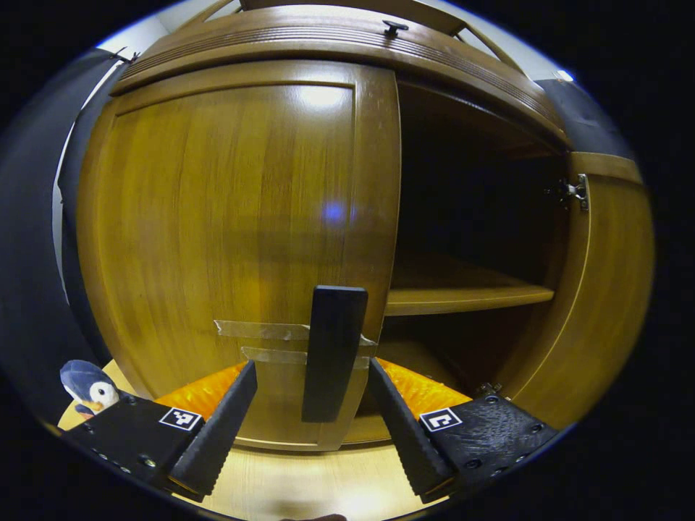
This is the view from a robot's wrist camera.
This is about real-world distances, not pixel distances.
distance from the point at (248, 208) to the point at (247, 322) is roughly 9.0 cm
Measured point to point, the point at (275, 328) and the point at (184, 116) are 18.4 cm apart.
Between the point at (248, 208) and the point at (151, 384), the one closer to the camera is the point at (248, 208).
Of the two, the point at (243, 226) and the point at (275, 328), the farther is the point at (275, 328).
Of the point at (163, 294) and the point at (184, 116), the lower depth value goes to the point at (184, 116).
